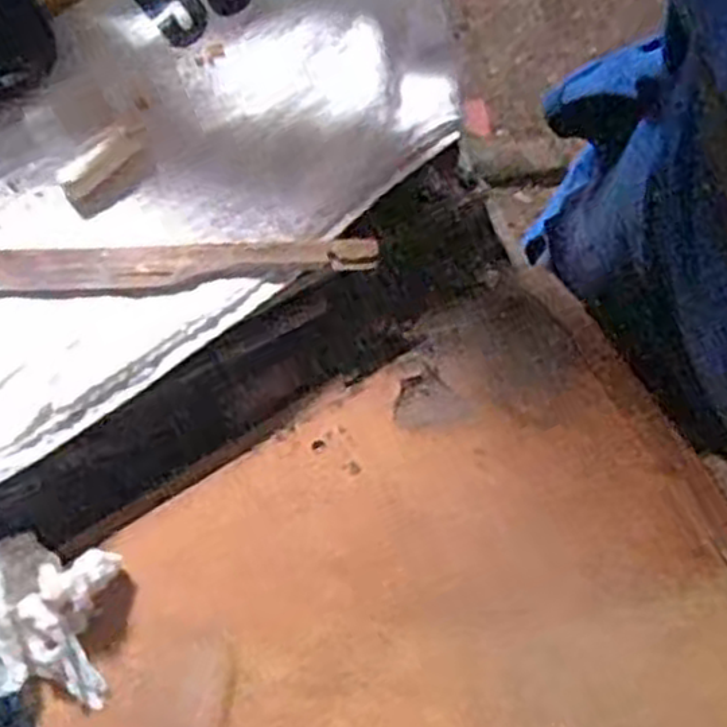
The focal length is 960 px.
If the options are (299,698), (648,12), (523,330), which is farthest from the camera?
(648,12)

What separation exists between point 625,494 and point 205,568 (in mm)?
236

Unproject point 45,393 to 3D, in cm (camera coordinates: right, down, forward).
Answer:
(-16.7, 1.6, 50.6)

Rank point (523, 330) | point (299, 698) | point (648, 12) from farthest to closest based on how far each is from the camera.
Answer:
point (648, 12) → point (523, 330) → point (299, 698)

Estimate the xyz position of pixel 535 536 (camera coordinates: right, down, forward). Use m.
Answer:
(0.095, 0.096, 0.530)

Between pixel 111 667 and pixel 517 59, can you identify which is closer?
pixel 111 667

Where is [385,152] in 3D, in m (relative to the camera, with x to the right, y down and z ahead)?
(0.013, -0.121, 0.560)

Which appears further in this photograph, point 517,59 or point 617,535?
point 517,59

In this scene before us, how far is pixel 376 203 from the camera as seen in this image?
0.554m

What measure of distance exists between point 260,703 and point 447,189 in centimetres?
30.7

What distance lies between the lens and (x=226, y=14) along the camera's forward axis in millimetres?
586

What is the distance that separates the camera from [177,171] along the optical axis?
1.829 feet

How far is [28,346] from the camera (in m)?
0.516

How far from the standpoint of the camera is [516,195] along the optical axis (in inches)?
58.47

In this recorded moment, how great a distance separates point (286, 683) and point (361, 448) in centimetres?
13.2

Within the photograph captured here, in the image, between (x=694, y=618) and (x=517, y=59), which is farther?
(x=517, y=59)

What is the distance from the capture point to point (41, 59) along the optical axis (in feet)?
1.838

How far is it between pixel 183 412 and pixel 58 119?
0.598 ft

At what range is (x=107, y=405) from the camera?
0.513m

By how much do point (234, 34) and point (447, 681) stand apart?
394 mm

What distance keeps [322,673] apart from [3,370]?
233 mm

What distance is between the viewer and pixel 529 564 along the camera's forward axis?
0.527 metres

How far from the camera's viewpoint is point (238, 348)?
1.813ft
